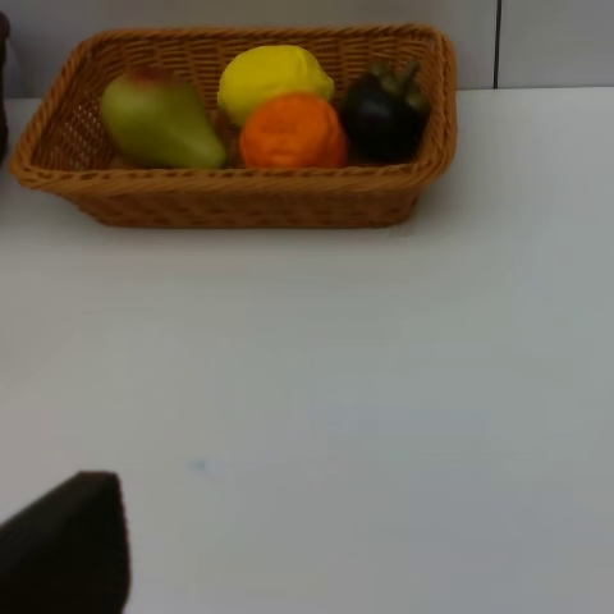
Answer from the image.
Prompt: Estimate the distance from the fingertips to the fruit basket at pixel [244, 206].
Response: 0.440 meters.

